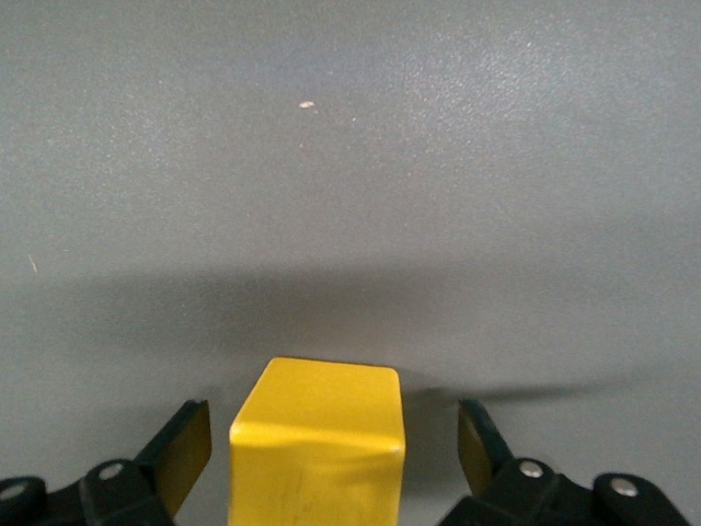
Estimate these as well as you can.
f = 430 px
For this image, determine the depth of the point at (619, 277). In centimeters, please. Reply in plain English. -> Relative to the camera, the point at (619, 277) sits at a depth of 15 cm.
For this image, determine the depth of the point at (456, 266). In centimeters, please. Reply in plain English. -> Relative to the camera, the point at (456, 266) sits at a depth of 15 cm.
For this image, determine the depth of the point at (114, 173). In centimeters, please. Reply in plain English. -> Relative to the camera, the point at (114, 173) sits at a depth of 15 cm.
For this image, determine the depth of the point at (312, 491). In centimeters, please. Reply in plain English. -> Relative to the camera, the point at (312, 491) sits at a depth of 11 cm.
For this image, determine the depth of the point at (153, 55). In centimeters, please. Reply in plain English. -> Relative to the camera, the point at (153, 55) sits at a depth of 15 cm.
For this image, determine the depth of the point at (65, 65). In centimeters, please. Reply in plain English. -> Relative to the camera, the point at (65, 65) sits at a depth of 15 cm.
